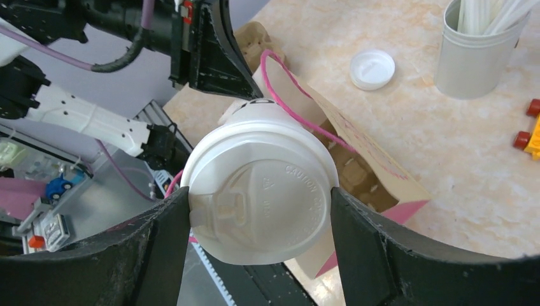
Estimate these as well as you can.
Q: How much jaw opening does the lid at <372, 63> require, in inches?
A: 4
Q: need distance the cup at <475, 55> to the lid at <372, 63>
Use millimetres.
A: 205
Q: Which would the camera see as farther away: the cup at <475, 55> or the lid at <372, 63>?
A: lid
